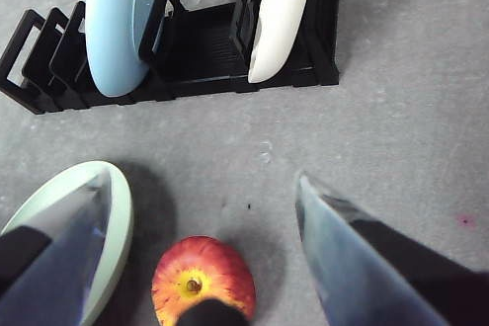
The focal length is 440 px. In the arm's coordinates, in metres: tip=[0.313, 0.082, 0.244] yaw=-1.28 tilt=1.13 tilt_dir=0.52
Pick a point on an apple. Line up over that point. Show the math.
Apple: at (202, 287)
Spot straight below the gripper: below the picture
Gap right in the picture ≈ -0.085 m
Gap up in the picture ≈ 0.035 m
Picture right, in the arm's axes = (cos(yaw), sin(yaw)) = (cos(-1.28), sin(-1.28)) = (0.287, -0.958)
Picture up, in the arm's axes = (-sin(yaw), cos(yaw)) = (0.958, 0.287)
Move = gap right · picture right + gap up · picture up = -0.085 · (0.287, -0.958) + 0.035 · (0.958, 0.287) = (0.009, 0.091) m
Target = tip + move = (0.313, 0.082) + (0.009, 0.091) = (0.322, 0.173) m
Distance to move = √(0.009² + 0.091²) = 0.091 m
Lined up before moving (within 0.02 m)? 0.091 ≥ 0.02, so no
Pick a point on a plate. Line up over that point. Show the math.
Plate: at (121, 238)
Spot straight below the gripper: below the picture
Gap right in the picture ≈ -0.183 m
Gap up in the picture ≈ 0.101 m
Picture right, in the arm's axes = (cos(yaw), sin(yaw)) = (cos(-1.28), sin(-1.28)) = (0.287, -0.958)
Picture up, in the arm's axes = (-sin(yaw), cos(yaw)) = (0.958, 0.287)
Move = gap right · picture right + gap up · picture up = -0.183 · (0.287, -0.958) + 0.101 · (0.958, 0.287) = (0.044, 0.204) m
Target = tip + move = (0.313, 0.082) + (0.044, 0.204) = (0.357, 0.286) m
Distance to move = √(0.044² + 0.204²) = 0.209 m
Lined up before moving (within 0.02 m)? 0.209 ≥ 0.02, so no
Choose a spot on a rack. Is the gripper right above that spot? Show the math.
Rack: at (206, 55)
Spot straight below the gripper: below the picture
Gap right in the picture ≈ -0.093 m
Gap up in the picture ≈ 0.292 m
Picture right, in the arm's axes = (cos(yaw), sin(yaw)) = (cos(-1.28), sin(-1.28)) = (0.287, -0.958)
Picture up, in the arm's axes = (-sin(yaw), cos(yaw)) = (0.958, 0.287)
Move = gap right · picture right + gap up · picture up = -0.093 · (0.287, -0.958) + 0.292 · (0.958, 0.287) = (0.253, 0.173) m
Target = tip + move = (0.313, 0.082) + (0.253, 0.173) = (0.566, 0.255) m
Distance to move = √(0.253² + 0.173²) = 0.306 m
Lined up (within 0.02 m)? 0.306 ≥ 0.02, so no
